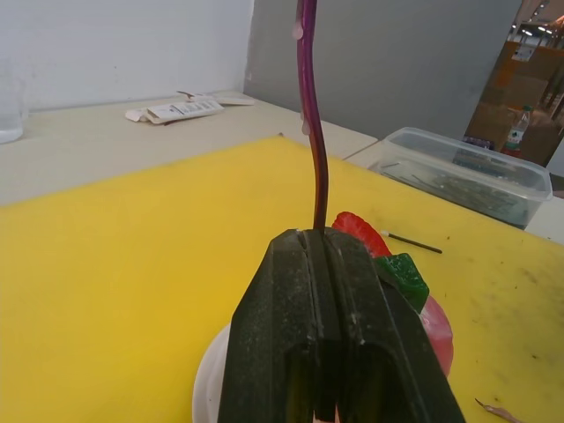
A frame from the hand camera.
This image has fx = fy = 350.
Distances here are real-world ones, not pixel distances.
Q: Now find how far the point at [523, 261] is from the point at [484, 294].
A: Roughly 90 mm in a straight line.
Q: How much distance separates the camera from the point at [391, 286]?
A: I'd estimate 67 mm.
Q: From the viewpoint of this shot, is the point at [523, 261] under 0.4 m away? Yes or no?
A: yes
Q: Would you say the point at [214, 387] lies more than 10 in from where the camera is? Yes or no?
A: no
